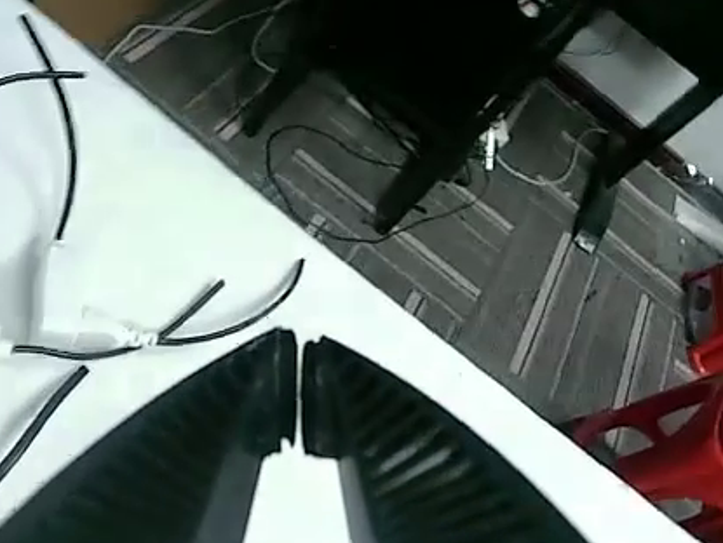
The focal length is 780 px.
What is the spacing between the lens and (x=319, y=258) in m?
0.50

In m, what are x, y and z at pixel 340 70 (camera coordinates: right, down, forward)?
(-0.041, -0.401, 1.545)

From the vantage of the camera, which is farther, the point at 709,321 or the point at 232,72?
the point at 709,321

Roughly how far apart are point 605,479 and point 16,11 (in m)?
0.47

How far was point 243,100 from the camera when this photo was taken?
1540 millimetres

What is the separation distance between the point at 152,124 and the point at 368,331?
186 millimetres

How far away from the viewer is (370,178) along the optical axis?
1598 millimetres

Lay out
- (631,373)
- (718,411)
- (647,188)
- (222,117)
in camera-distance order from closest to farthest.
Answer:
1. (718,411)
2. (222,117)
3. (631,373)
4. (647,188)

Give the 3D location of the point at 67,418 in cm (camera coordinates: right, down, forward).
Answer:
(-13.9, 6.9, 37.2)

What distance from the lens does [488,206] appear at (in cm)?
173.1

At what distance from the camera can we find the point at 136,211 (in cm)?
44.6

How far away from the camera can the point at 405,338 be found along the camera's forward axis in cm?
50.0

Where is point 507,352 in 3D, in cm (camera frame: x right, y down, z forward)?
(28.4, 15.7, 154.5)

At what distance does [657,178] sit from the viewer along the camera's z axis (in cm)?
213.1

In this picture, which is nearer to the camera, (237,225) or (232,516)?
(232,516)

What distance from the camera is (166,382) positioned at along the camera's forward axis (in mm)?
405

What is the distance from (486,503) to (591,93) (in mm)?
2090

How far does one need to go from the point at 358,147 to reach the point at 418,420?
1.54 metres

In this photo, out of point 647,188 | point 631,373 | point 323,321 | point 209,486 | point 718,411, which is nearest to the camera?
point 209,486

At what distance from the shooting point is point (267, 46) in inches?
65.04

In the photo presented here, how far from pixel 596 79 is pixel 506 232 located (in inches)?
22.78

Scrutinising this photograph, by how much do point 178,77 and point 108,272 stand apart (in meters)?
1.15

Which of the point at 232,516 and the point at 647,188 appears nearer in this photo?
the point at 232,516
